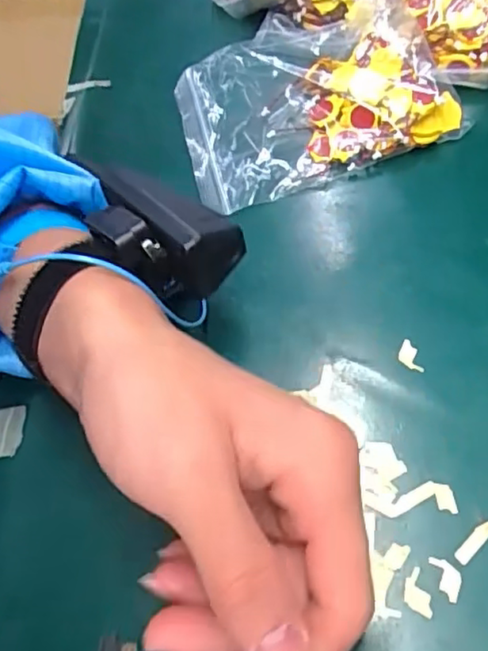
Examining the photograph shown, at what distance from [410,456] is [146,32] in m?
0.365

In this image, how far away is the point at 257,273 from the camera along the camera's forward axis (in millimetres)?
330

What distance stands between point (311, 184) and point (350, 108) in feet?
0.179

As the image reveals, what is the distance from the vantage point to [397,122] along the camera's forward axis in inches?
13.29

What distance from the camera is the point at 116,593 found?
27.1 centimetres

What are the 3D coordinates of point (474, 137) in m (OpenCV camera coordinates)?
(0.145, -0.119, 0.352)

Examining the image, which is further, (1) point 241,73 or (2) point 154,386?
(1) point 241,73

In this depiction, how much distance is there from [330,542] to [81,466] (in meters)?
0.153

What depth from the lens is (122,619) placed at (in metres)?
0.265

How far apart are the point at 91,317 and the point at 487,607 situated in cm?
19.0

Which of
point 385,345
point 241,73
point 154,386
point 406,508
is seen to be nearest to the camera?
point 154,386

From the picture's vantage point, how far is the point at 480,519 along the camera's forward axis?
25.6 centimetres

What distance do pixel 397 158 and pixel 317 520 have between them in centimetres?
24.2

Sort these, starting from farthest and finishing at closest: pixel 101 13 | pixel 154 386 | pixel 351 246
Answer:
pixel 101 13
pixel 351 246
pixel 154 386

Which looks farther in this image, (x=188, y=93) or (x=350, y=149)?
(x=188, y=93)

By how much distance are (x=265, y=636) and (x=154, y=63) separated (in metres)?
0.392

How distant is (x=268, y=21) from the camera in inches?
16.21

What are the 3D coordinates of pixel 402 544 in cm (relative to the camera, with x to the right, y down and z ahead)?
(6.8, 9.1, 25.8)

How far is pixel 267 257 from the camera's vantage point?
332 mm

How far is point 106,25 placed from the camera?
0.455 m

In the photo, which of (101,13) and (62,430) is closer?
(62,430)

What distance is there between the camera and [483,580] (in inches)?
9.72

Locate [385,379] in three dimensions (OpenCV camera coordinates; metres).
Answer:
(0.070, 0.026, 0.293)
